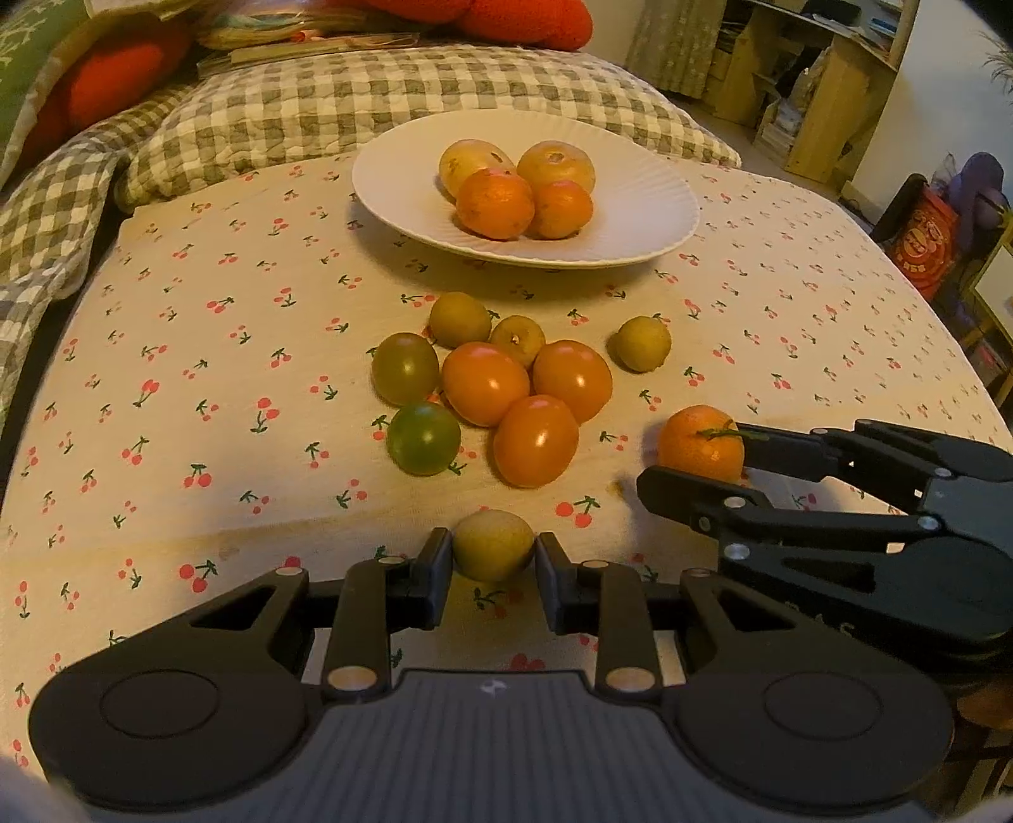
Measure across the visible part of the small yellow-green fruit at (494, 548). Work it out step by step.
Actual size ≈ 2.4 cm
Endpoints: (492, 509), (496, 584)
Size in pixels = sqrt((496 - 492)^2 + (584 - 509)^2) = 75 px
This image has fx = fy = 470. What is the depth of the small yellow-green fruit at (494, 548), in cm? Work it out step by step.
Depth = focal length * actual size / size in pixels = 470 * 2.4 / 75 = 15.0 cm
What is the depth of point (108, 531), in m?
0.151
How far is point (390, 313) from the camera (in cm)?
23.0
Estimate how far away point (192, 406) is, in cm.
19.0
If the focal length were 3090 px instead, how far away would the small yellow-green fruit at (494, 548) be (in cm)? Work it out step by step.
Depth = focal length * actual size / size in pixels = 3090 * 2.4 / 75 = 98.9 cm
